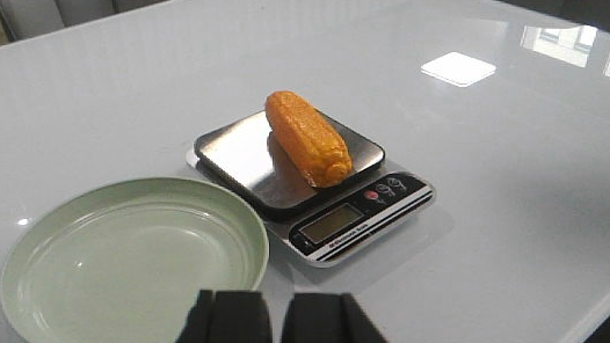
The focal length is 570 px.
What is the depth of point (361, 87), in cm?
70.8
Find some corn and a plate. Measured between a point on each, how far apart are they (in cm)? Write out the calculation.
Corn: at (316, 147), depth ≈ 46.1 cm
Plate: at (102, 283), depth ≈ 44.1 cm
Difference across the image ≈ 19.8 cm
Depth difference = 46.1 - 44.1 = 2.0 cm
Total distance = √(difference across the image² + depth difference²) = √(19.8² + 2.0²) = 19.9 cm
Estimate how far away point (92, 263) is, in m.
0.459
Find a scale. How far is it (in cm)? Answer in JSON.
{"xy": [331, 223], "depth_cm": 46.4}
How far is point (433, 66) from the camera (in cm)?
74.8
